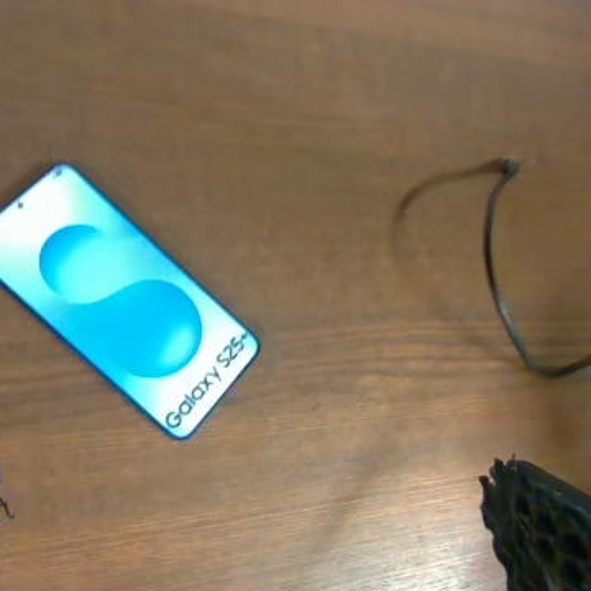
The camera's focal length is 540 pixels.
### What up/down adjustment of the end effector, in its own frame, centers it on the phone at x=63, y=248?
Shift 3 centimeters down.

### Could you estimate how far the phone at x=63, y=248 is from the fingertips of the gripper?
Looks like 23 centimeters.

